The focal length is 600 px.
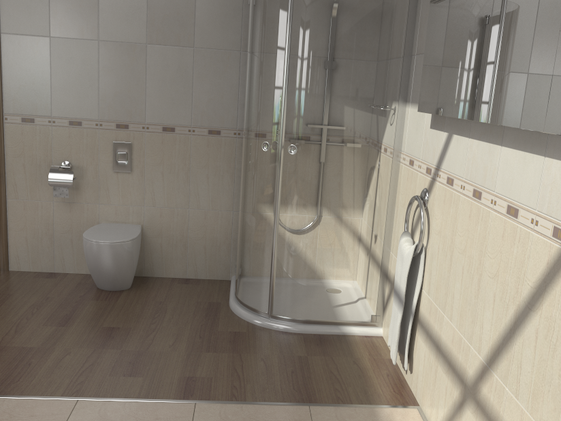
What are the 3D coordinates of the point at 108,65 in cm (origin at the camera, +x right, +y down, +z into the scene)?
(-111, -93, 396)

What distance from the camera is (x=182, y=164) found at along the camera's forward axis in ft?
13.5

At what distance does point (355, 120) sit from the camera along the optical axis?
3243 mm

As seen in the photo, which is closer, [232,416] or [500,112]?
[500,112]

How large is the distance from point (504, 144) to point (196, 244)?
2646 mm

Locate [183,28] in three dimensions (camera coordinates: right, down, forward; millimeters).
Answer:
(-624, -1167, 3935)

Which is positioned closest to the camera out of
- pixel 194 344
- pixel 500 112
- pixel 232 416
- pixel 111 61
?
pixel 500 112

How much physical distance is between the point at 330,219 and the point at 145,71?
1.63m

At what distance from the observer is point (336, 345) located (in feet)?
10.9

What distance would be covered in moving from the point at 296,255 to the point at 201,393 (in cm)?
100

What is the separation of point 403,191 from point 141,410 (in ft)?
5.55

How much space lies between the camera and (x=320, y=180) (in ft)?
10.8

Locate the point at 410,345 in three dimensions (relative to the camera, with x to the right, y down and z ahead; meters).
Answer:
(0.63, 0.66, 2.91)

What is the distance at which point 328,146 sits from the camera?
326cm

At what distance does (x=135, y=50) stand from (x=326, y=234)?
5.80 feet

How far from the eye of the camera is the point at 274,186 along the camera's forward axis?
3.38m

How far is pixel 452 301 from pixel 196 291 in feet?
6.82

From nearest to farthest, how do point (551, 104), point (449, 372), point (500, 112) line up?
1. point (551, 104)
2. point (500, 112)
3. point (449, 372)

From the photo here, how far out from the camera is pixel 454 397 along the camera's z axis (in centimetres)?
229

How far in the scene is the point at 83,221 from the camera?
4.16m

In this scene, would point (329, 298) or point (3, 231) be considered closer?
point (329, 298)

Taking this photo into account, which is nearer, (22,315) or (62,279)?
(22,315)

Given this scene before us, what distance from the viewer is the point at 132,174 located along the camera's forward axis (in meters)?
4.11
